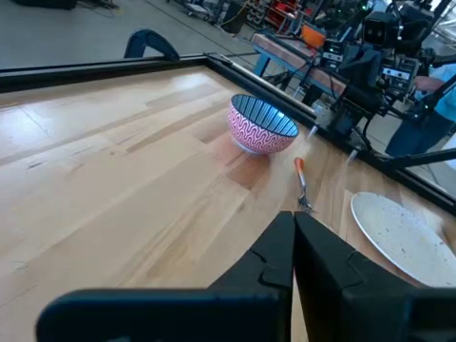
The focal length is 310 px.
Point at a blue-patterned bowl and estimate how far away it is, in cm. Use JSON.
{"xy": [264, 131], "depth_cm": 44.3}
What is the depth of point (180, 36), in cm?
375.2
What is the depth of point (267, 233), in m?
0.085
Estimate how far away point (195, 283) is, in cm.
25.2
